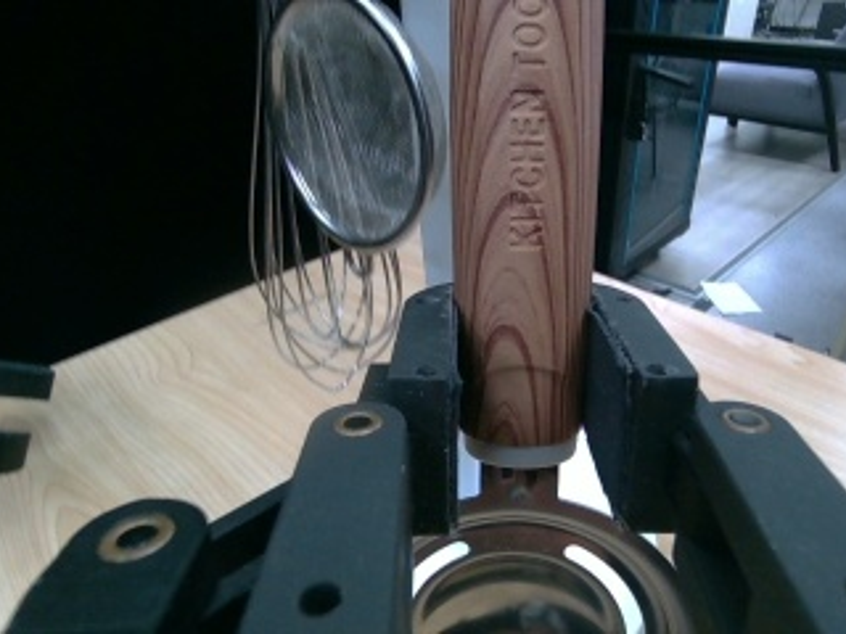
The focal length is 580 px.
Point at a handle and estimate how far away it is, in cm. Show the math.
Position in the image: (527, 43)
Edges: (456, 233), (593, 233)
Span in pixels = 593 − 456 = 137 px
True span ≈ 2.2 cm
Depth = focal length × true span ÷ span in pixels = 580 × 2.2 ÷ 137 = 9.3 cm
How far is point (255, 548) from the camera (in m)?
0.069
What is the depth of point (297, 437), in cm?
39.9
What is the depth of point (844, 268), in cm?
200.3
